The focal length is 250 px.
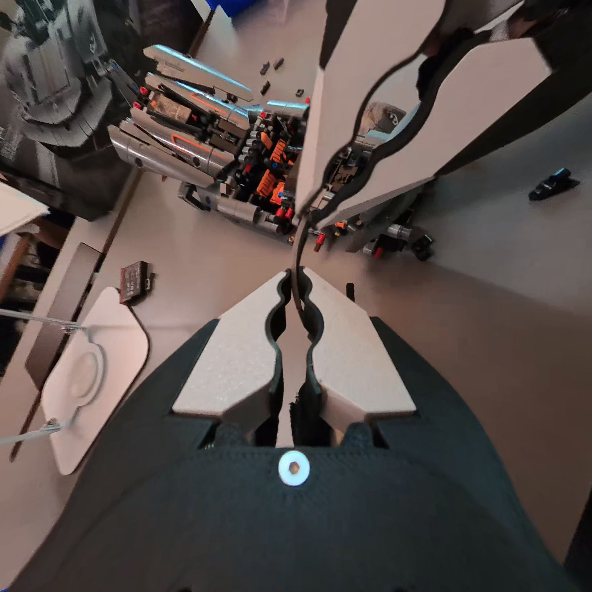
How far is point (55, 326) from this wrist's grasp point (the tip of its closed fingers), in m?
0.525

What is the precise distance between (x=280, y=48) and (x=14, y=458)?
2.445 feet

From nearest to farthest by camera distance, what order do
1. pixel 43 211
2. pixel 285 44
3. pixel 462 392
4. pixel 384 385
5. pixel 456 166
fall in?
pixel 384 385 → pixel 456 166 → pixel 462 392 → pixel 43 211 → pixel 285 44

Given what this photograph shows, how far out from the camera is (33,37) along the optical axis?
308 mm

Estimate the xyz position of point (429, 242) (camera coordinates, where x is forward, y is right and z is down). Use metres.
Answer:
(0.187, 0.101, -0.041)

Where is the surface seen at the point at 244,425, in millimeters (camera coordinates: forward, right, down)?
(69, -14, 36)

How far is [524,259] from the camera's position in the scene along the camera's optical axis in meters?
0.166

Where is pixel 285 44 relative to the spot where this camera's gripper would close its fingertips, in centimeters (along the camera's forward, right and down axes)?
(17.6, -1.4, -31.5)

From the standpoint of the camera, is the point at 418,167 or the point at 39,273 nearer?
the point at 418,167

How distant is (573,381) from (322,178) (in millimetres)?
183

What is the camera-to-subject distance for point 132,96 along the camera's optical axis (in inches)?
15.90

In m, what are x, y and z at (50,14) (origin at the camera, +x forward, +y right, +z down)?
(0.311, -0.308, -0.353)

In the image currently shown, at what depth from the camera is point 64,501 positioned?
0.325m

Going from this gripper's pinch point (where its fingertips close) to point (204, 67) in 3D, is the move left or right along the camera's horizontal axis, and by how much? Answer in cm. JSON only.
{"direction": "left", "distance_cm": 8.8}

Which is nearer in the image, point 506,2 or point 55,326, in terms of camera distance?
point 506,2

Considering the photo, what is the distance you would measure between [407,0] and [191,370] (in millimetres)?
130

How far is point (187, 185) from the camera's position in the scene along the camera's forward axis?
0.991ft

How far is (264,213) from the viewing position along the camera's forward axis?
0.232 meters

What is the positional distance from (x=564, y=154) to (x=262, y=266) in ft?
0.808

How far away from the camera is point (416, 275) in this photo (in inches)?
7.62

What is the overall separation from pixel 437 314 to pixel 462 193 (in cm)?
9.7

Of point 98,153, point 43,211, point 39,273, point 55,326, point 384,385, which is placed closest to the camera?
point 384,385

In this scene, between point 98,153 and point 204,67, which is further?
point 98,153

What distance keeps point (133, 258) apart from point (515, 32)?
0.437 m

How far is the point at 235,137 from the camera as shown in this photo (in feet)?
0.760

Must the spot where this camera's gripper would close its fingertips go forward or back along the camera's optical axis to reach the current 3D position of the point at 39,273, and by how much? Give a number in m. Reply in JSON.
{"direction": "forward", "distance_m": 1.384}

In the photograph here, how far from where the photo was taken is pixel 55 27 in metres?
0.318
